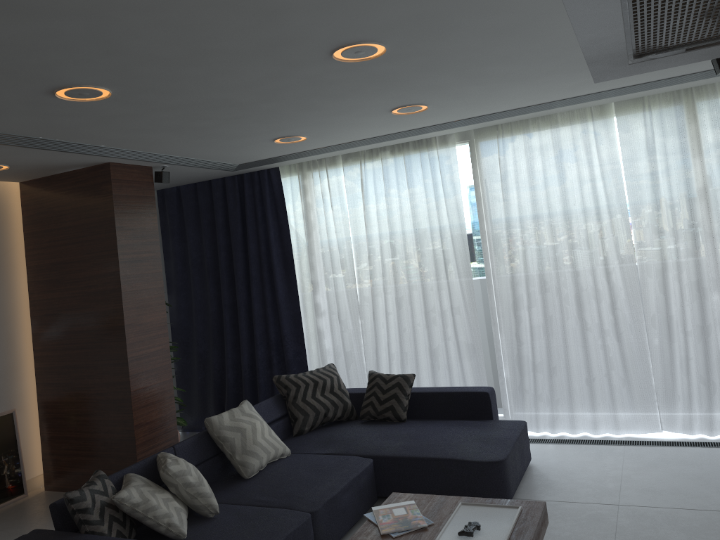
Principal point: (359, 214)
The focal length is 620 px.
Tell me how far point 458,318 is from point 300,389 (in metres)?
1.50

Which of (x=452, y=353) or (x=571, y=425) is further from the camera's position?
(x=452, y=353)

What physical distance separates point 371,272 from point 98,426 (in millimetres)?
2558

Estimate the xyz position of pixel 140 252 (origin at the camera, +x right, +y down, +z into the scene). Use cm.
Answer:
(-176, 31, 497)

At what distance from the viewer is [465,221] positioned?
17.6 feet

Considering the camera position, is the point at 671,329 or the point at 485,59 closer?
the point at 485,59

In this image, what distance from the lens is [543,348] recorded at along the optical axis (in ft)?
16.6

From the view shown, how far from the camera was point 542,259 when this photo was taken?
500 cm

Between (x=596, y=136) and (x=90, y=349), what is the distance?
4.30m

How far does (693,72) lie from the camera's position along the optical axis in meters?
4.08

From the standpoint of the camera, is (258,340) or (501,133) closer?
(501,133)

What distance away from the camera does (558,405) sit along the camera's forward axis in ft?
16.3

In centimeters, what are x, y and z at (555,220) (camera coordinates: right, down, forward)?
(157, 5, 501)

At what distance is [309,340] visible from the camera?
599cm

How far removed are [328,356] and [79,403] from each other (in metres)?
2.17

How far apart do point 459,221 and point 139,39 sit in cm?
350

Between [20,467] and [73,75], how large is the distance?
12.4 ft

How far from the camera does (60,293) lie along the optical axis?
16.5 feet

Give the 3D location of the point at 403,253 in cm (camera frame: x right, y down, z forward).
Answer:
(40, 35, 560)

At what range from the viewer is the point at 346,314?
19.2 ft

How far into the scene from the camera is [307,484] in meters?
3.66

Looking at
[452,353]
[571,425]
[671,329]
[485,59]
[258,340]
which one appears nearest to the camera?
[485,59]

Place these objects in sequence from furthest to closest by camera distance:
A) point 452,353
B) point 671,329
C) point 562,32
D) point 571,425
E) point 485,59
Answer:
point 452,353 → point 571,425 → point 671,329 → point 485,59 → point 562,32
